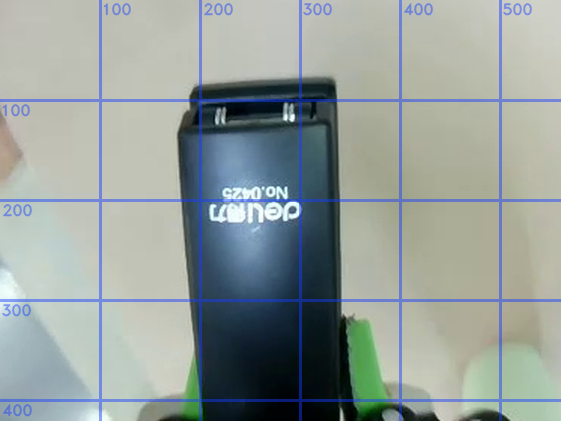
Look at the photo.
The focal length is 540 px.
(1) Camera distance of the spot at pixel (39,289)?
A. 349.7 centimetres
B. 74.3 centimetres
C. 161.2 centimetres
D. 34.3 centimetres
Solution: C. 161.2 centimetres
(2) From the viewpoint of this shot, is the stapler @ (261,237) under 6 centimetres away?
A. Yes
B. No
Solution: B. No
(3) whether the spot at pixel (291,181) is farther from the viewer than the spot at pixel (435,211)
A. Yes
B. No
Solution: B. No
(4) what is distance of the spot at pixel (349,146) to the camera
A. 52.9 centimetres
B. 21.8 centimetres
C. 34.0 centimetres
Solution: C. 34.0 centimetres
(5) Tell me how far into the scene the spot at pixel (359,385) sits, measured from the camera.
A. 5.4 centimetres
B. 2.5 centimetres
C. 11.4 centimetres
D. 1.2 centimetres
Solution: C. 11.4 centimetres
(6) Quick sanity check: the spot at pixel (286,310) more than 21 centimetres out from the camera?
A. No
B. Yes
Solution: A. No
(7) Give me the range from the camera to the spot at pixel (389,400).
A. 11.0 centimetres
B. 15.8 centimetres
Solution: A. 11.0 centimetres
